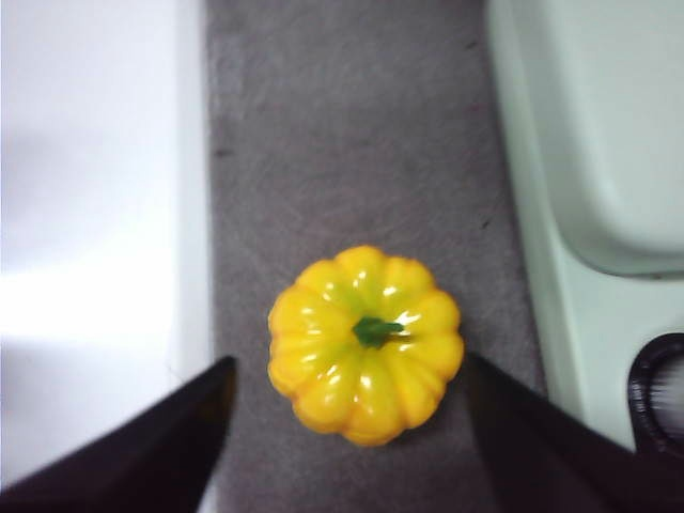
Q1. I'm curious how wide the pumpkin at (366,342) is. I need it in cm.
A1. 7.5 cm.

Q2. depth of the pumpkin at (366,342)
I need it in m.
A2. 0.182 m.

